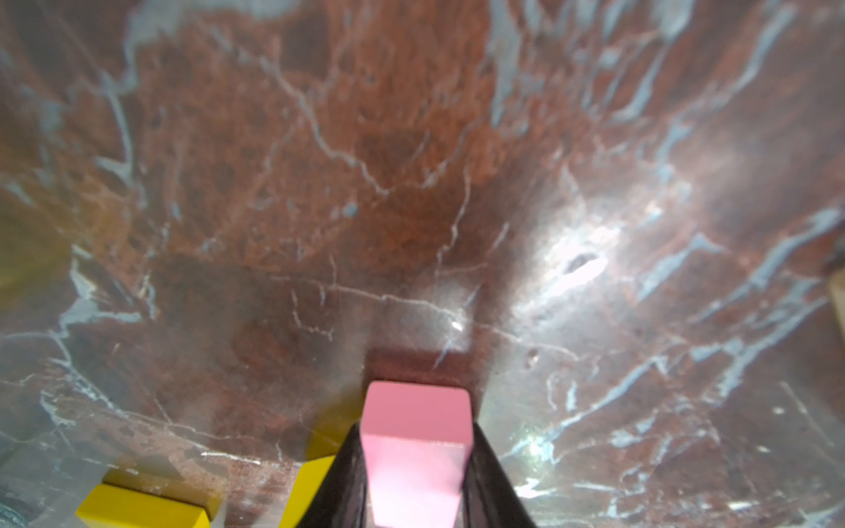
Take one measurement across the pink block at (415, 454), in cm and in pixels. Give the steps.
True size ≈ 2.8 cm
Edge pixels: (364, 454), (469, 454)
Apparent size = 469 − 364 = 105 px
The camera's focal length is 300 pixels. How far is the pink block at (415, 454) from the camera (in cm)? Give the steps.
Distance from the camera = focal length × true size / apparent size = 300 × 2.8 / 105 = 8.0 cm
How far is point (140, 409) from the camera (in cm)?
11.4
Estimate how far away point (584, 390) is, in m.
0.080
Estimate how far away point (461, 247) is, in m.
0.061
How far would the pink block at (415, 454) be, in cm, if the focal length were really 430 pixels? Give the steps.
Distance from the camera = focal length × true size / apparent size = 430 × 2.8 / 105 = 11.5 cm
